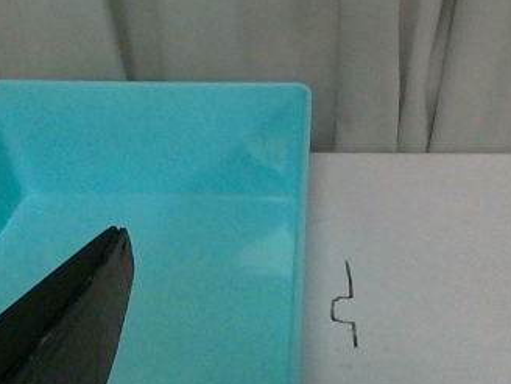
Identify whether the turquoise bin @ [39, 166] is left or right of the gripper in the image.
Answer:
Pretty sure it's left.
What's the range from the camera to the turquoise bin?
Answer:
Roughly 19.1 inches from the viewpoint.
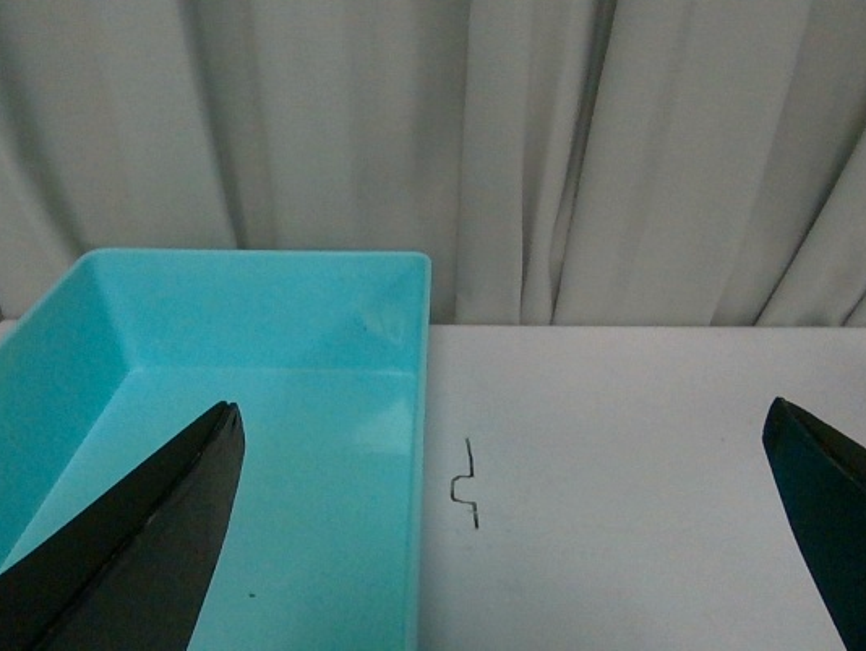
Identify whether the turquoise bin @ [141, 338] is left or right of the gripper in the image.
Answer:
Pretty sure it's left.
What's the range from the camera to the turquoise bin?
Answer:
Roughly 19.1 inches from the viewpoint.
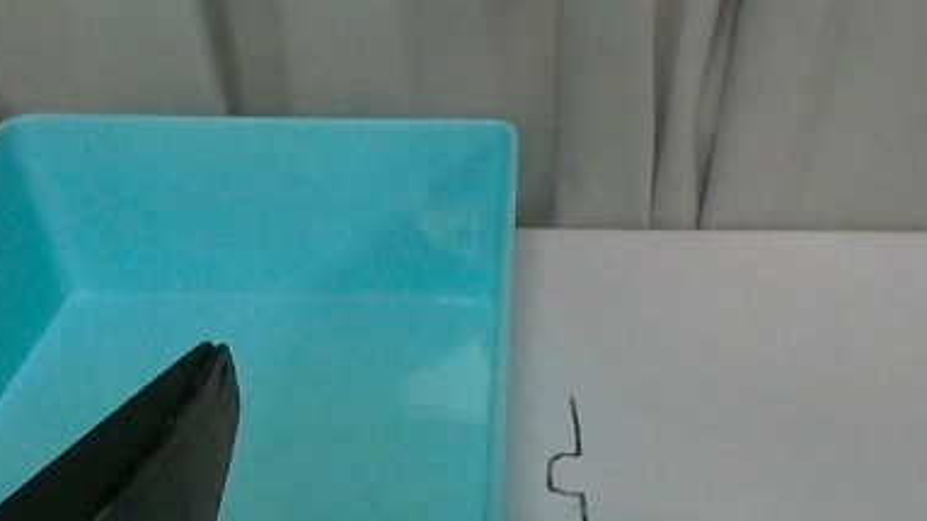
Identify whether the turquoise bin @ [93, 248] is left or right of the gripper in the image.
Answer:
Pretty sure it's left.
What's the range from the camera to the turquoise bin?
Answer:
Roughly 19.1 inches from the viewpoint.
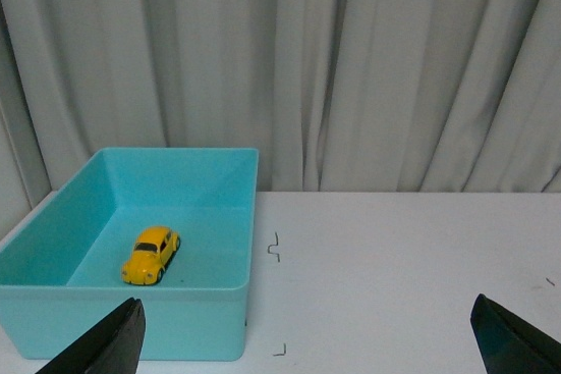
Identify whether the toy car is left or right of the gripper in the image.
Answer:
Pretty sure it's left.
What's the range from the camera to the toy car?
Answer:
Roughly 18.8 inches from the viewpoint.
